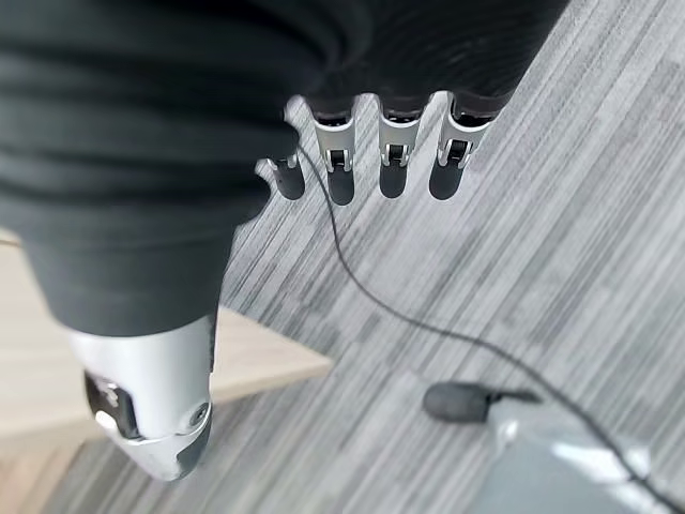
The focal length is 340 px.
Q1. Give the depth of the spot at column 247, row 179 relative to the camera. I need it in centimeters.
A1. 6 centimeters.

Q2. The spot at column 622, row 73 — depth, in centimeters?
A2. 56 centimeters.

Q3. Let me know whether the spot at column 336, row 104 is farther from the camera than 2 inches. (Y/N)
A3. Y.

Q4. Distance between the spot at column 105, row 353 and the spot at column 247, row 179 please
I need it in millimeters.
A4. 44 millimeters.

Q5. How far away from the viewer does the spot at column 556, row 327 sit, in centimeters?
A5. 54 centimeters.

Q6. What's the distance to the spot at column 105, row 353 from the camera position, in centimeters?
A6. 7 centimeters.

